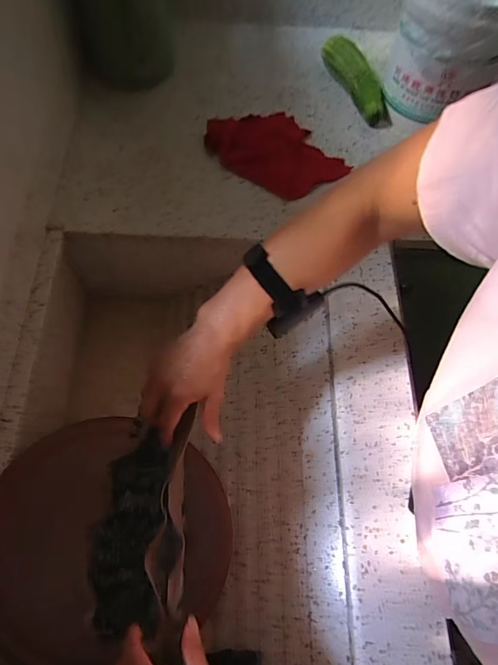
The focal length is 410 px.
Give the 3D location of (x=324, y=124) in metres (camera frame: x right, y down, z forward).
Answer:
(0.141, -0.376, 0.858)

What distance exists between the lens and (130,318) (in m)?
0.85

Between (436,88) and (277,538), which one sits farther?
(436,88)

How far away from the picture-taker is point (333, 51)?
89.6 cm

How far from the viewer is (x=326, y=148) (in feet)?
2.72

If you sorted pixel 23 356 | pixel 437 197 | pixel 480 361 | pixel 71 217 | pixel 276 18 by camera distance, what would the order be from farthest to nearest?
pixel 276 18
pixel 71 217
pixel 23 356
pixel 437 197
pixel 480 361

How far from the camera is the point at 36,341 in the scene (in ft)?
1.94

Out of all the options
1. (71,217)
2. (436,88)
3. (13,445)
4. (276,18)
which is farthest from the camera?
(276,18)

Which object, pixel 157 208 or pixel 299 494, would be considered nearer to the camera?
pixel 299 494

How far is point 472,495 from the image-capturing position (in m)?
0.30

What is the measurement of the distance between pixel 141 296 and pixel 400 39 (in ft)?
2.04

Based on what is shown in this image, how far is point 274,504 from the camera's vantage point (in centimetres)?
55.3

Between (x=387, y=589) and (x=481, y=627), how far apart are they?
0.22m

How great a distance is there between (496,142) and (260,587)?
0.53m

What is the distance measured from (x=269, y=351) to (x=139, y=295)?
12.42 inches

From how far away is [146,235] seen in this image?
0.71m

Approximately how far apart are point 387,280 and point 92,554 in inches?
23.42

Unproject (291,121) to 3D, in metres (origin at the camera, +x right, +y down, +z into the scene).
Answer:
(0.078, -0.379, 0.852)

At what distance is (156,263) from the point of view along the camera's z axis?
0.76 m

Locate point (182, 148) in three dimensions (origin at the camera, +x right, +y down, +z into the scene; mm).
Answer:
(-125, -327, 831)

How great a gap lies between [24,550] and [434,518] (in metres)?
0.55

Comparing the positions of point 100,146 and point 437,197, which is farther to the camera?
point 100,146

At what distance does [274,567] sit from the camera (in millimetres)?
510
